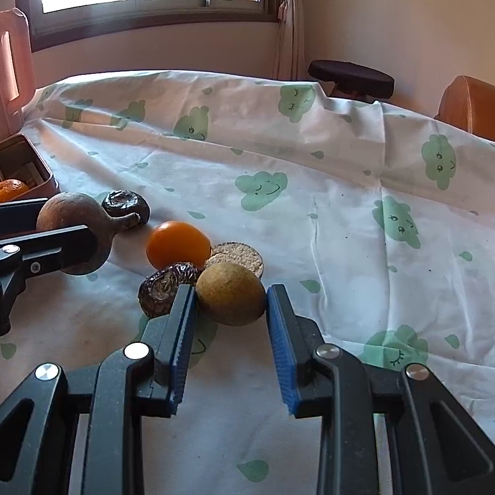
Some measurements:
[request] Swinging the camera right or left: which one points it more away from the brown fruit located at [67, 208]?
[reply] right
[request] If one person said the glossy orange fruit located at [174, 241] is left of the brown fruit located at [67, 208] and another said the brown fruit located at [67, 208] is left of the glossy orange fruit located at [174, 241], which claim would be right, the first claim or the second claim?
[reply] the second claim
